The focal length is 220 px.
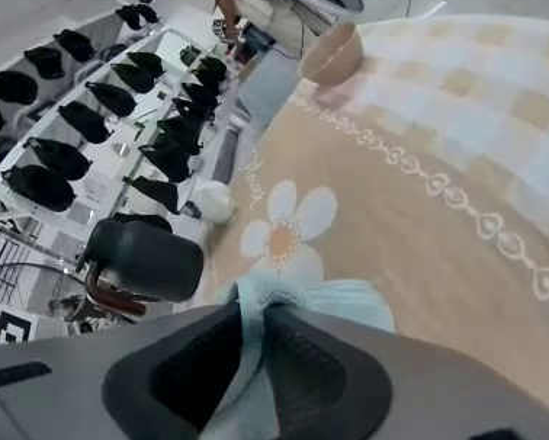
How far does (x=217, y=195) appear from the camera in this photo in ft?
1.233

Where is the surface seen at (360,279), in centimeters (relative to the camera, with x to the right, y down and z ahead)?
(7.1, 5.0, 17.6)

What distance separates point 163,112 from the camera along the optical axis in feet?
3.415

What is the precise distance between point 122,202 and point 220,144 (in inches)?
27.37

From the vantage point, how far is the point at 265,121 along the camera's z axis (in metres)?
1.571

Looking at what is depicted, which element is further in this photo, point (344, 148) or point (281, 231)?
point (281, 231)

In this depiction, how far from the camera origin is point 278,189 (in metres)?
0.322

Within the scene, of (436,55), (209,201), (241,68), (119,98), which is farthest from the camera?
(241,68)

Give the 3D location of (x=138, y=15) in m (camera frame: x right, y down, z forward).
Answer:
(-1.073, -1.635, 1.117)

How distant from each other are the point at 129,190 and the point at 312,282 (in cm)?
86.7

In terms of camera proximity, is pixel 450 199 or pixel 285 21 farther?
pixel 285 21

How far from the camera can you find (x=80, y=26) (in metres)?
0.756

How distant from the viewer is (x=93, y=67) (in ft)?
3.199

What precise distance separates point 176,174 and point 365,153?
0.946m

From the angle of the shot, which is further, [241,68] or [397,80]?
[241,68]

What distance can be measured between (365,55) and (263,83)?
128.2 cm

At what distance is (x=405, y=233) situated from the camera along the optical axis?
0.159 metres

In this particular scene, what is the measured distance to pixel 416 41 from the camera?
7.75 inches

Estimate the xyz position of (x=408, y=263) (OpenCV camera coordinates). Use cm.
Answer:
(9.8, 3.3, 14.9)

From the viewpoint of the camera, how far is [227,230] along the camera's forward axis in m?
0.403

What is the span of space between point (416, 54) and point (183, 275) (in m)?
0.494

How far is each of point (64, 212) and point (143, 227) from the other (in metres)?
0.539

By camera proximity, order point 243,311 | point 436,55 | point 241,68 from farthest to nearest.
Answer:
point 241,68
point 436,55
point 243,311
